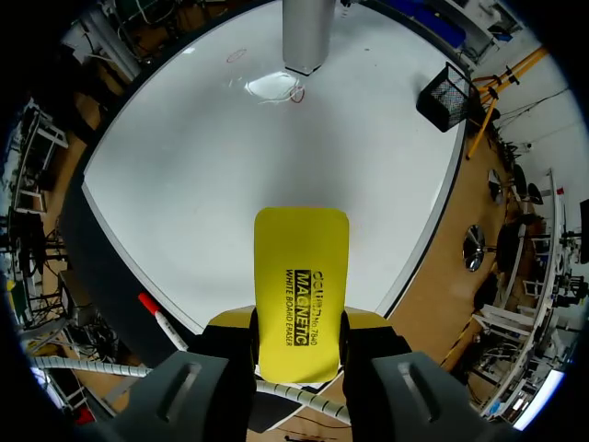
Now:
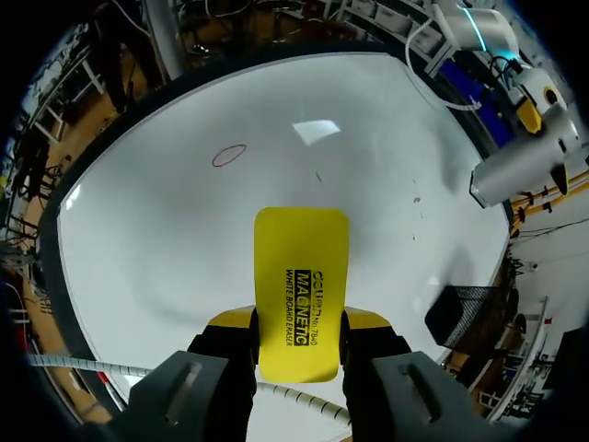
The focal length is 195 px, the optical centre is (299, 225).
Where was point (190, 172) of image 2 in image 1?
[213, 71]
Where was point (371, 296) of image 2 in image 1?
[364, 91]
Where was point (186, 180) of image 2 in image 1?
[212, 74]
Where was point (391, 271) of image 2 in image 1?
[369, 79]
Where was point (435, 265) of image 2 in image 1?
[402, 79]
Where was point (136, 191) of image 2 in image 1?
[171, 98]
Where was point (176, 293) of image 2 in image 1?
[225, 126]
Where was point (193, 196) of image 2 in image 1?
[221, 77]
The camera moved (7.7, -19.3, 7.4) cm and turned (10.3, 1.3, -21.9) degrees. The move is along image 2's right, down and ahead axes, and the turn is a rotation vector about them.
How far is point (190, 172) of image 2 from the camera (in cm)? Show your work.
Same point in image 1: (213, 71)
Lens distortion: too large to triangulate
Estimated depth ~ 19.9 cm
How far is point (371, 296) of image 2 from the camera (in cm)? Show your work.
Same point in image 1: (364, 91)
Lens distortion: too large to triangulate
Estimated depth ~ 19.9 cm
